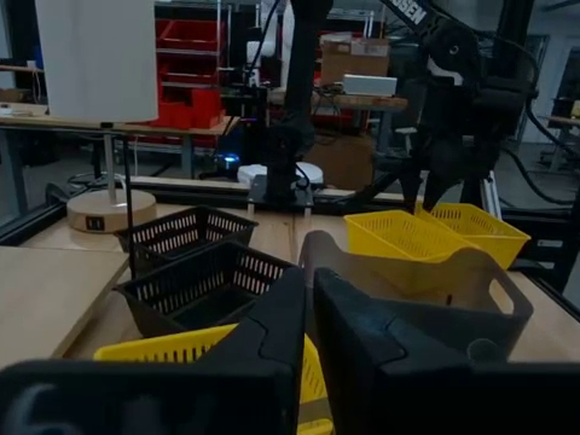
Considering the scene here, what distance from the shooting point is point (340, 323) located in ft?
0.261

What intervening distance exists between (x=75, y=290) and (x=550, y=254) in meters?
0.760

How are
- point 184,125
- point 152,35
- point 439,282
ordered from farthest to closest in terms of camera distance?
point 184,125 → point 152,35 → point 439,282

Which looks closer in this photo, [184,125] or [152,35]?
[152,35]

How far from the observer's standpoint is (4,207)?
286.4 cm

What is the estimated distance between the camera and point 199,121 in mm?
2276

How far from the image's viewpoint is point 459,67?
54.1cm

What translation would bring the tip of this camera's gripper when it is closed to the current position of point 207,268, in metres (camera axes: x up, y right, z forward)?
(-0.040, -0.104, 0.344)

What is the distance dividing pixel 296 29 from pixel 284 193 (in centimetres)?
28.9

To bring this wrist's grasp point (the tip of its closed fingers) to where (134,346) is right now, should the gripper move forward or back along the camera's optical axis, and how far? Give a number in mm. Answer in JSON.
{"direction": "forward", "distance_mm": 170}

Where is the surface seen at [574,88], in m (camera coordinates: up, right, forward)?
(1.402, 3.101, 4.323)

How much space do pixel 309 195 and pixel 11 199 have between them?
10.250ft

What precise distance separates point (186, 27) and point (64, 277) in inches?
150.31

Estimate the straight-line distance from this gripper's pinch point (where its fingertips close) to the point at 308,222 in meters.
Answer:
0.614

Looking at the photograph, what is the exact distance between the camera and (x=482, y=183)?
2.310 ft

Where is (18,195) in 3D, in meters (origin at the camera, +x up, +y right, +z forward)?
(0.177, -2.142, 3.004)

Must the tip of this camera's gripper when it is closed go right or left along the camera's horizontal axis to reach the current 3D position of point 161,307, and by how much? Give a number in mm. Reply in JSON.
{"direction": "left", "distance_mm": 146}

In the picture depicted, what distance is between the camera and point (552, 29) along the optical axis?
423.7cm

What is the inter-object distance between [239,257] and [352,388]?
40.3 centimetres

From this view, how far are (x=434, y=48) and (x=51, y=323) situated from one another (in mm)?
564

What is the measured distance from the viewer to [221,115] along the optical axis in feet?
9.151

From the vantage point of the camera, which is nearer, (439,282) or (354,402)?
(354,402)

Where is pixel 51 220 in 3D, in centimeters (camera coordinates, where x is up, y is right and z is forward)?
(-0.5, -40.2, 64.4)

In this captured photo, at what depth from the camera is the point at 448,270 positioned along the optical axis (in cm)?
45.6

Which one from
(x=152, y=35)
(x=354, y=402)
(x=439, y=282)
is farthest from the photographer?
(x=152, y=35)

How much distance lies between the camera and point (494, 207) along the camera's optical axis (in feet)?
2.229

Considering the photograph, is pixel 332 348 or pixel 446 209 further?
pixel 446 209
